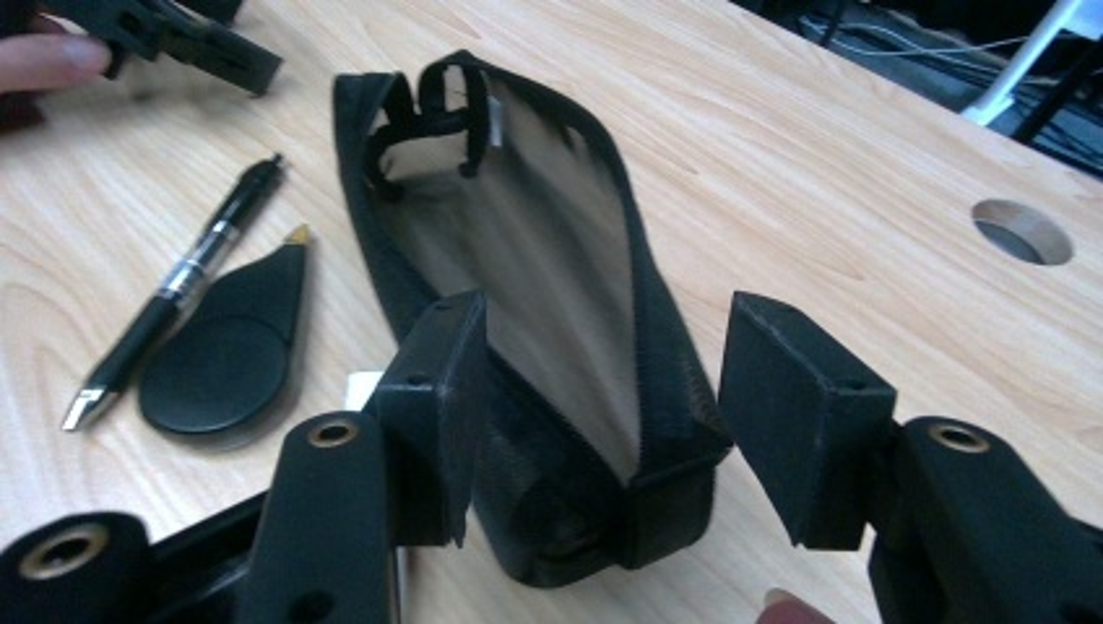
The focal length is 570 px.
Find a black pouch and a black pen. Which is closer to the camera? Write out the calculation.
Black pouch: at (485, 175), depth ≈ 28.3 cm
Black pen: at (180, 287), depth ≈ 22.0 cm
Comparison: 22.0 < 28.3
Answer: black pen
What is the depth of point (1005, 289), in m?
0.271
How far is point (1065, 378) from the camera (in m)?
0.241
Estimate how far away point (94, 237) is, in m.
0.243
